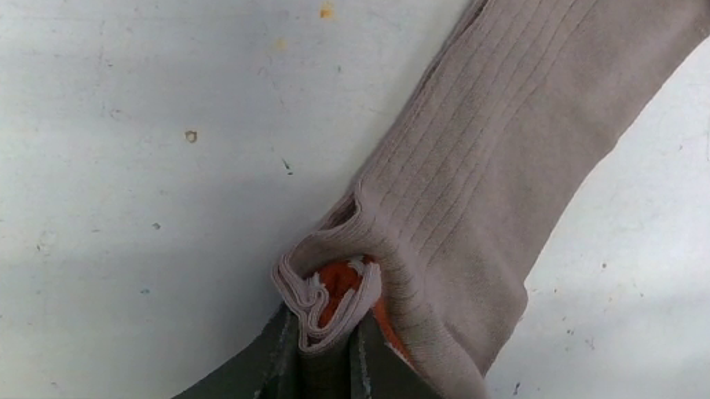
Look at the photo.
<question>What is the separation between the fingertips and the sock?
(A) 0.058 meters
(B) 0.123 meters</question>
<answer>(B) 0.123 meters</answer>
